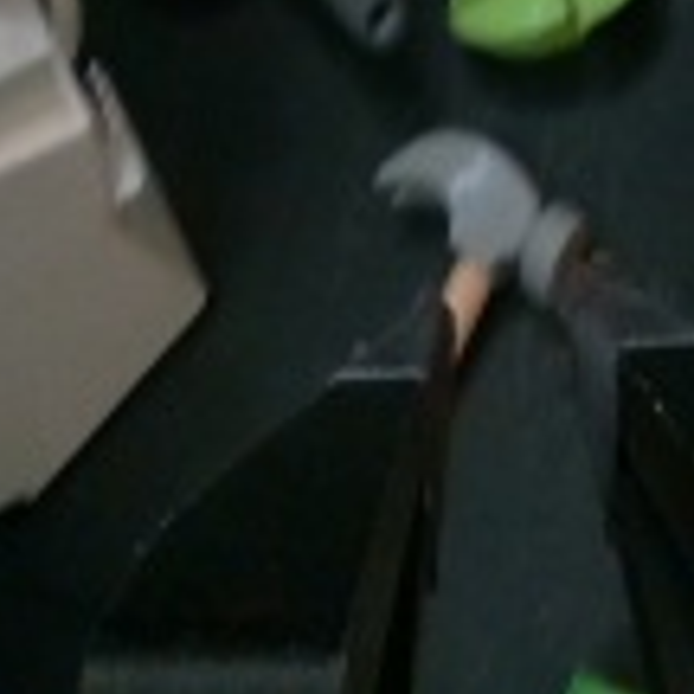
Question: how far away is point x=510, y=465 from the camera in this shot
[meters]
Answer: About 0.345 m from the camera.

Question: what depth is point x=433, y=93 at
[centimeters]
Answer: Looks like 38.3 cm.

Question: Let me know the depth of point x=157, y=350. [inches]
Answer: It's roughly 15.7 in from the lens.

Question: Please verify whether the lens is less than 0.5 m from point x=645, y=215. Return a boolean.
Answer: True

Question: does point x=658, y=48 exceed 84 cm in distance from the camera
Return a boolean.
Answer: False

